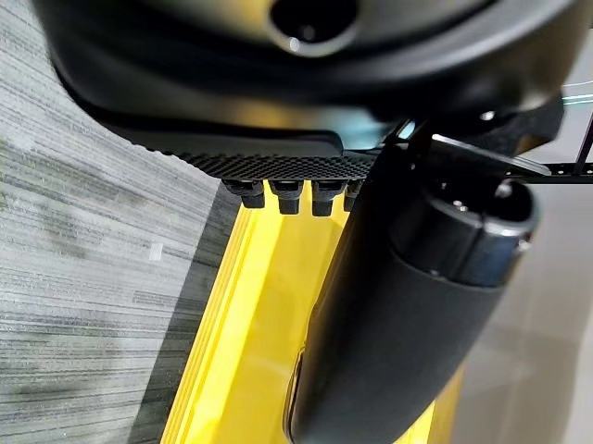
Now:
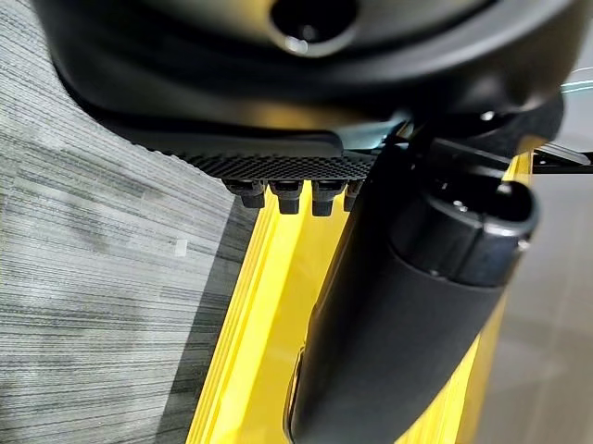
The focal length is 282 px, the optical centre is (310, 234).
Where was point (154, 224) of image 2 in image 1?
[127, 227]
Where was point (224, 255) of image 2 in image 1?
[202, 260]
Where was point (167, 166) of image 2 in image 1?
[142, 169]
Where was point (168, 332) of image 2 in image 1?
[140, 339]
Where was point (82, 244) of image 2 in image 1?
[50, 246]
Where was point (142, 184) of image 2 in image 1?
[115, 186]
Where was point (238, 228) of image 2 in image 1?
[216, 232]
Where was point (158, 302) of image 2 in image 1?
[131, 307]
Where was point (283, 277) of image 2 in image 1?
[261, 282]
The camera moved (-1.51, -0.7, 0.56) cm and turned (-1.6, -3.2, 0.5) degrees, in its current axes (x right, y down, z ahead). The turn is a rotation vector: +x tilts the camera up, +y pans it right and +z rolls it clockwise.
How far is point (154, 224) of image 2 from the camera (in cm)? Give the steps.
In image 1: (127, 227)
Lens distortion: small
Without the rotation = (127, 227) rotated by (1.6, 3.2, -0.5) degrees = (148, 221)
Disparity in x = 148 − 154 = -6 px, too small to triangulate
Depth ≈ 61.2 cm
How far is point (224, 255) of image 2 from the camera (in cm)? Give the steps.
In image 1: (202, 260)
Lens distortion: small
Without the rotation = (202, 260) rotated by (1.6, 3.2, -0.5) degrees = (220, 253)
Disparity in x = 220 − 224 = -4 px, too small to triangulate
Depth ≈ 76.4 cm
